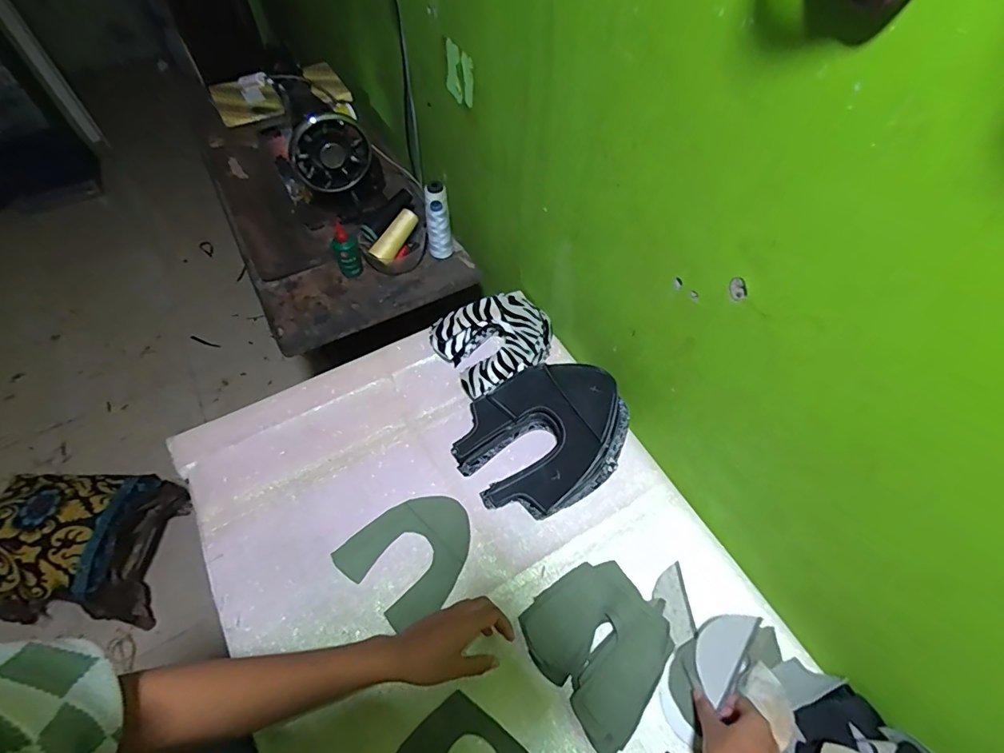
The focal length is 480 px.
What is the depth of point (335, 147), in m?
0.831
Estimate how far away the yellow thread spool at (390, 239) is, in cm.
88.6
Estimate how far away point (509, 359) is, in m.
0.745
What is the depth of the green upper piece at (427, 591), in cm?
64.3
